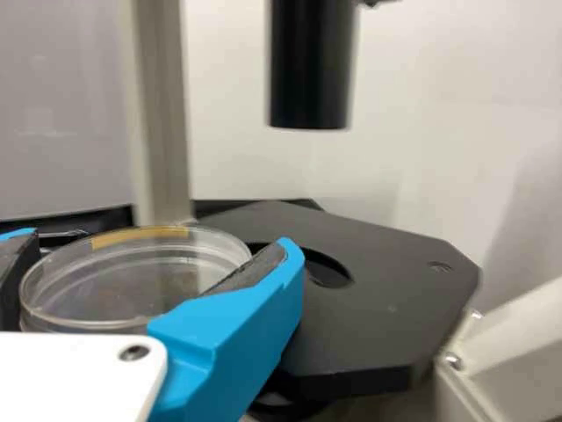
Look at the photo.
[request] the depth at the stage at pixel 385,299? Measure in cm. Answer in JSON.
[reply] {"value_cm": 18.9}
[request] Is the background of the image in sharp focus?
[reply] No, the background appears somewhat blurred.
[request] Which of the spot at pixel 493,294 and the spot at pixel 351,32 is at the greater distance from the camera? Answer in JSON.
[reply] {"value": "spot at pixel 493,294"}
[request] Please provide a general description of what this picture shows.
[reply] A gripper with blue fingers holds a clear, round, shallow dish beside a black platform with a circular opening, above which hangs a black cylinder.
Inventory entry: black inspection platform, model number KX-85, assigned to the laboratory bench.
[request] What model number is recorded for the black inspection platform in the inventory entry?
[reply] The recorded model number is KX-85.
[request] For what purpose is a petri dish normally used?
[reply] Culturing cells or microorganisms
